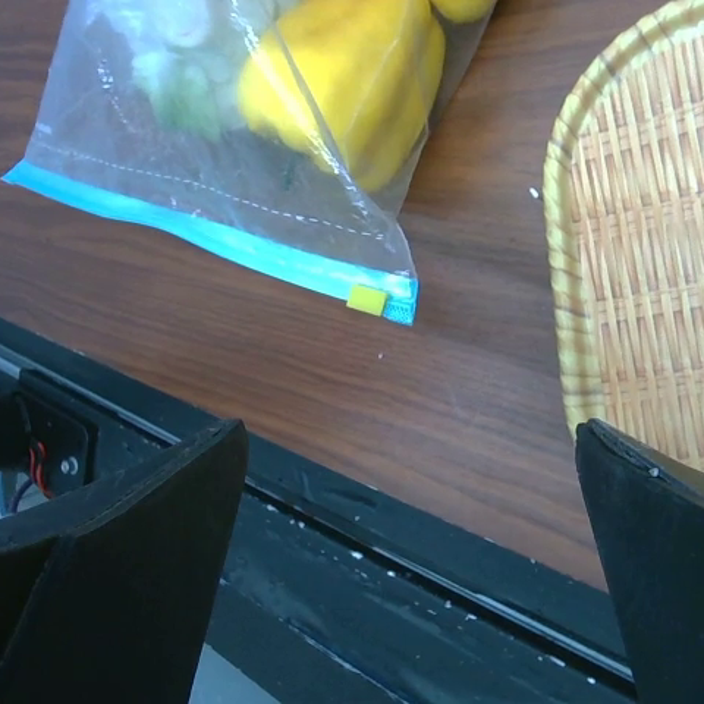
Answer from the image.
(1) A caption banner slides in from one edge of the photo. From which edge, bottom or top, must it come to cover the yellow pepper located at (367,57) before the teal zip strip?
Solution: Top
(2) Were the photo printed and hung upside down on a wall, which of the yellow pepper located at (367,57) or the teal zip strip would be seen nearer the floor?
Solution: The yellow pepper
